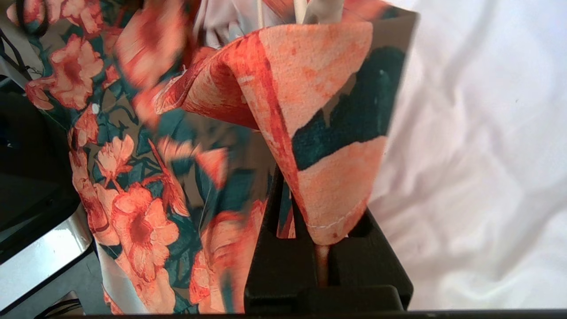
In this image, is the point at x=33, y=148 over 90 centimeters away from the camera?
no
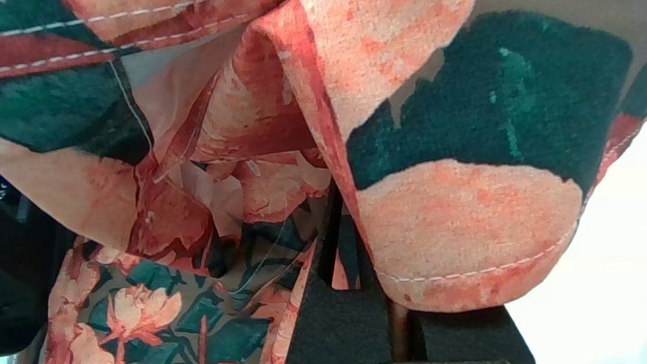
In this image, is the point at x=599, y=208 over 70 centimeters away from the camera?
no
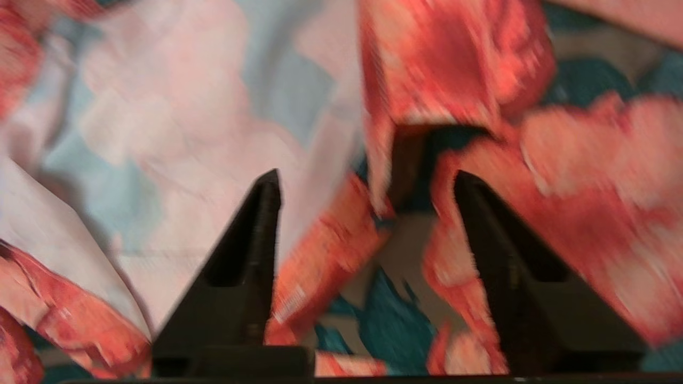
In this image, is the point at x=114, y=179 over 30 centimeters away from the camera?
no
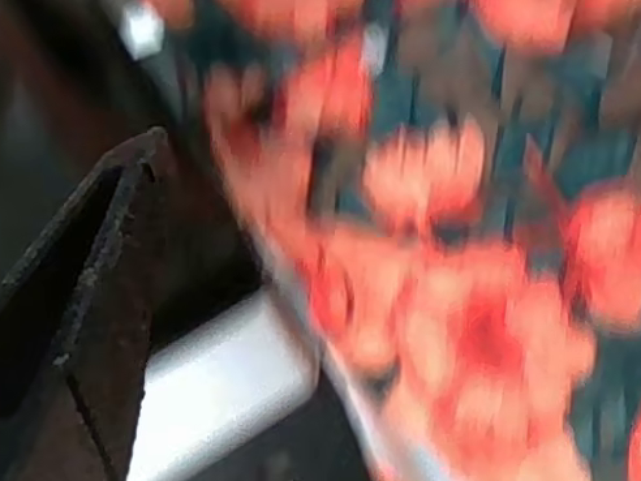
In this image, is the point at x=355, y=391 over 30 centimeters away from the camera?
yes
